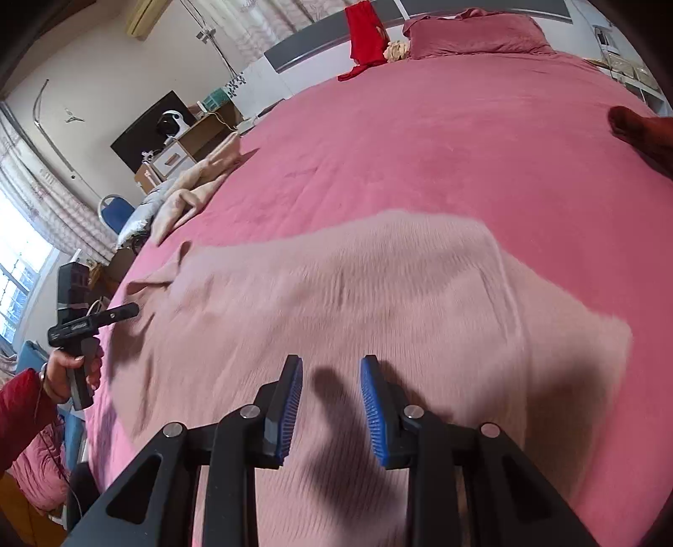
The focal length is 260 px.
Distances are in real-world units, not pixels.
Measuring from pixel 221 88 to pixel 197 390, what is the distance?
2319 millimetres

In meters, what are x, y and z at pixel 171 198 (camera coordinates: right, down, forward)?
(-0.392, -0.230, 0.514)

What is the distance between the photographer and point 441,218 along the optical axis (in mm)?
163

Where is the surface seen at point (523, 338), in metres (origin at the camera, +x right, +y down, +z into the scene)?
(0.095, 0.023, 0.101)

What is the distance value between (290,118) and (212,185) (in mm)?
419

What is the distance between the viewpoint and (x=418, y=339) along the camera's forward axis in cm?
13.1

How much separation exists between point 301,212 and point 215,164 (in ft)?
1.43

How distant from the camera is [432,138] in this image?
10.25 inches

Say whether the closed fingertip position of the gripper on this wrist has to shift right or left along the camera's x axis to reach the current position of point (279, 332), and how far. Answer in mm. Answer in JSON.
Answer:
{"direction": "left", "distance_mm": 36}

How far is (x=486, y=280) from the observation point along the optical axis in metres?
0.13

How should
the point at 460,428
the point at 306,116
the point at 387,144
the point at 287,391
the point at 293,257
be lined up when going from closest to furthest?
the point at 460,428 < the point at 287,391 < the point at 293,257 < the point at 387,144 < the point at 306,116

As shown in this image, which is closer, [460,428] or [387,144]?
[460,428]

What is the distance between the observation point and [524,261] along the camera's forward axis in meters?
0.13

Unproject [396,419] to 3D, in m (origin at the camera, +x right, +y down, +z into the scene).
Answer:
(0.021, 0.040, 0.074)

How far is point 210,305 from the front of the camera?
22.1 centimetres

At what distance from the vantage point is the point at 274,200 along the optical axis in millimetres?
342

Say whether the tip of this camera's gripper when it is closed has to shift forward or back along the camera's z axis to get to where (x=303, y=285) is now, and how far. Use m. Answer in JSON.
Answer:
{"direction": "forward", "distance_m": 0.051}

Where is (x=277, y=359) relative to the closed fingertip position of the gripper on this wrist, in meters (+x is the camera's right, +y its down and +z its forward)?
(-0.036, 0.006, 0.029)

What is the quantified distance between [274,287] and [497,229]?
0.17 meters

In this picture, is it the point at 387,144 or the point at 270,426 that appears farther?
the point at 387,144

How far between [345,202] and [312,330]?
152 mm

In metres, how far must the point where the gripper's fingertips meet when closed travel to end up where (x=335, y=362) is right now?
0.01

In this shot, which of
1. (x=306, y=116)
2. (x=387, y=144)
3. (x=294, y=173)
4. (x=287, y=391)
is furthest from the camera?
(x=306, y=116)

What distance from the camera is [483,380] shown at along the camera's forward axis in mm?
102

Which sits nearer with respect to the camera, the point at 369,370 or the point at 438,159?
the point at 369,370

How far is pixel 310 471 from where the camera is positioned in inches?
4.38

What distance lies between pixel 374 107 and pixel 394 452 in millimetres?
560
